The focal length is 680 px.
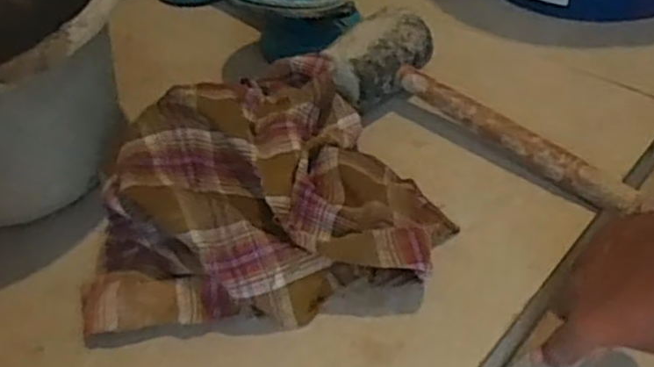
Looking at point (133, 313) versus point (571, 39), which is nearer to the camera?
point (133, 313)

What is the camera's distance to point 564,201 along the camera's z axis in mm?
534

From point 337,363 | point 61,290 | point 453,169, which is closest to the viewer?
point 337,363

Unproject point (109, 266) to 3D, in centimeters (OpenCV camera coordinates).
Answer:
(-16.1, 6.2, 51.0)

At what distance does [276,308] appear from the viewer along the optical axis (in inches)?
18.23

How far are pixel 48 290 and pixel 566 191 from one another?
40.4 cm

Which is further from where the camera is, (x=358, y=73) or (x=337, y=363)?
(x=358, y=73)

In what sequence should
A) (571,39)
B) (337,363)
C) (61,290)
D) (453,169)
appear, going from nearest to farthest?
(337,363) < (61,290) < (453,169) < (571,39)

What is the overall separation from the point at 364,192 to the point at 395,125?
0.139m

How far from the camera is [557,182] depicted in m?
0.536

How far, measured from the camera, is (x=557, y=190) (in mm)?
541

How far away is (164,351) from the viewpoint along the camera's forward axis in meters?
0.468

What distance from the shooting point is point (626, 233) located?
0.400 meters

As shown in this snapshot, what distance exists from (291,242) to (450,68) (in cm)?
29.1

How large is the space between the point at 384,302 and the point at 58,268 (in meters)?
0.252

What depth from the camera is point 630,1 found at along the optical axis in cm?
68.9

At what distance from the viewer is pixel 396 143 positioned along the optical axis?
0.602 meters

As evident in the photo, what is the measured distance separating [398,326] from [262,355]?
9.4 cm

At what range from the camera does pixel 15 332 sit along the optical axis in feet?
1.608

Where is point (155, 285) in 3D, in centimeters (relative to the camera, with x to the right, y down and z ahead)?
(-11.6, 6.9, 46.6)

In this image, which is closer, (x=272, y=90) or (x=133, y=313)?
(x=133, y=313)

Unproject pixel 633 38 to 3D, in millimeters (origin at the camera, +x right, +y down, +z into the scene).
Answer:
(306, -145, 677)

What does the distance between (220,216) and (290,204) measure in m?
0.048
